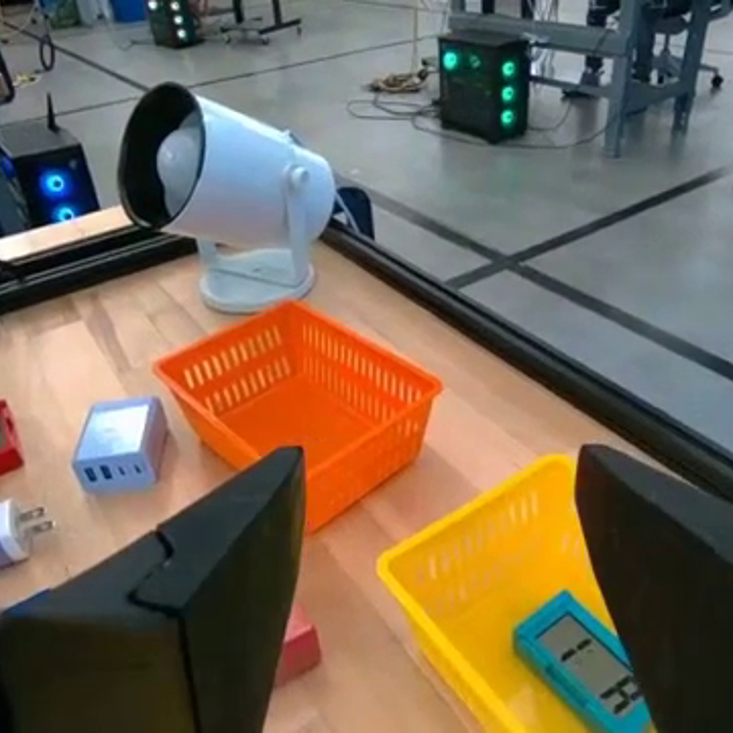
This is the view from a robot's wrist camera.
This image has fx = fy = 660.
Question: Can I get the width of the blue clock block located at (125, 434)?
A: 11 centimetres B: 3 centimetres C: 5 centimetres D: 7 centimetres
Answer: C

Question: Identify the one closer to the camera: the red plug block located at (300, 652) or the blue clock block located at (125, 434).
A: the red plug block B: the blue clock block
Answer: A

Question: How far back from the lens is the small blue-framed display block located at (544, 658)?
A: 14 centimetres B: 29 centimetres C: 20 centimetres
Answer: B

